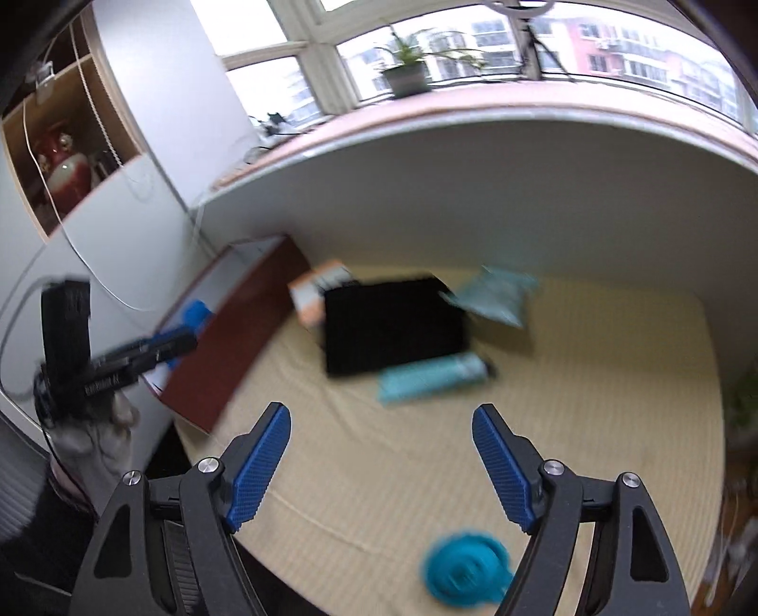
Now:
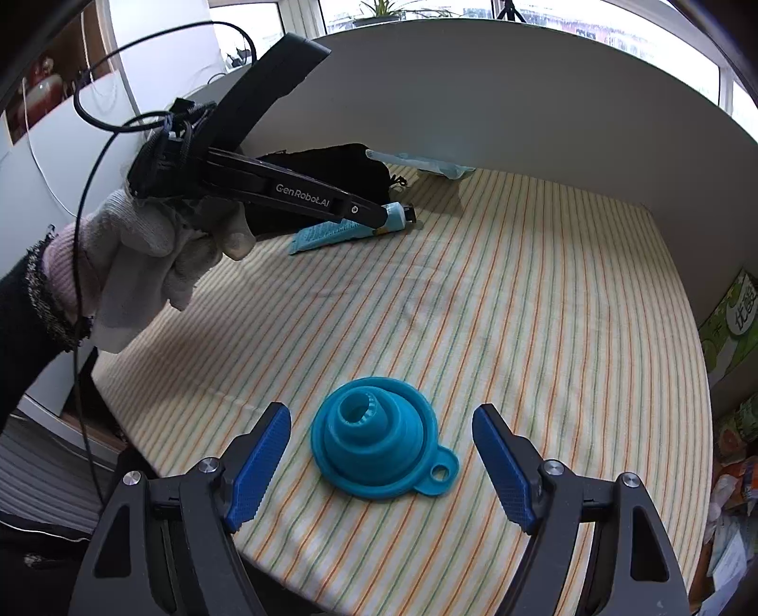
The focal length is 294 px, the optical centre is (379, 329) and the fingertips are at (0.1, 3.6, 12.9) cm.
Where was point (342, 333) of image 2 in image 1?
[439, 492]
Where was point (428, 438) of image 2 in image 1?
[502, 570]
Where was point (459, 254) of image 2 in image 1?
[527, 408]
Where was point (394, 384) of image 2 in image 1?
[485, 539]
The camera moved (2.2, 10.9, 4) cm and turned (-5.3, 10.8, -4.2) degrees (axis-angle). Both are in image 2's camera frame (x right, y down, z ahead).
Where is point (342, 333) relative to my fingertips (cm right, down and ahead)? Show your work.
In image 1: (439, 492)
Lens distortion: too large to triangulate
Depth by eye ≈ 18.0 cm
Right of the camera = (x - centre x) * depth / focal length = (342 - 379) * 18.0 / 294 = -2.3 cm
Down from the camera = (y - centre y) * depth / focal length = (333 - 329) * 18.0 / 294 = 0.2 cm
Offset = (right, down, depth) - fingertips = (-2.3, 0.2, 18.0) - (0.1, 3.6, 12.9) = (-2.4, -3.4, 5.1) cm
Between the fingers? no
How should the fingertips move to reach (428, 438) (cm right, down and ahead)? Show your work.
In image 1: (502, 570)
Lens distortion: too large to triangulate
Depth by eye ≈ 12.8 cm
Right of the camera ≈ 2.2 cm
Down from the camera ≈ 5.1 cm
Offset = (right, down, depth) - fingertips = (2.2, 5.1, 12.8) - (0.1, 3.6, 12.9) = (2.1, 1.5, -0.1) cm
Between the fingers? maybe
